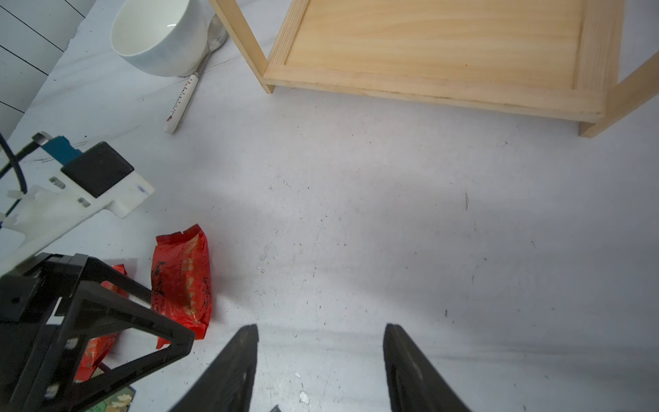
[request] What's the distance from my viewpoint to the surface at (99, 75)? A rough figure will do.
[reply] 39 cm.
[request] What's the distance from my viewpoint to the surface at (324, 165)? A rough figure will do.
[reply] 24 cm.
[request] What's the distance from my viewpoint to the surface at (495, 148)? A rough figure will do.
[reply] 20 cm.
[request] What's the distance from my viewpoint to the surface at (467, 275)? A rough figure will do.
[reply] 18 cm.
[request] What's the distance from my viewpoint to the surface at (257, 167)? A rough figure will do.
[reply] 26 cm.
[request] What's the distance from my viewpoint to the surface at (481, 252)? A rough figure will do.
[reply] 18 cm.
